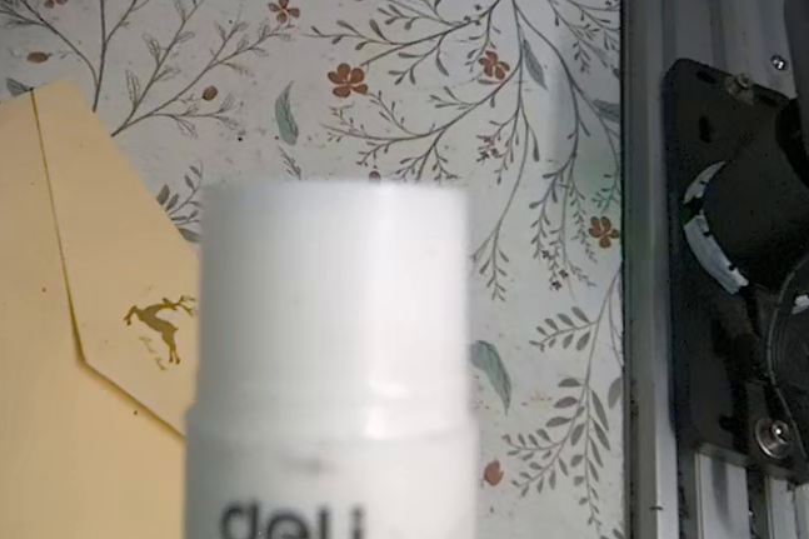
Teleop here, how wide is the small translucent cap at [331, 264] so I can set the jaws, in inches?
0.8 inches
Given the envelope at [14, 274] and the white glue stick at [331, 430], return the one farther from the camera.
the envelope
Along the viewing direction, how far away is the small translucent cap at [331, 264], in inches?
2.5 inches
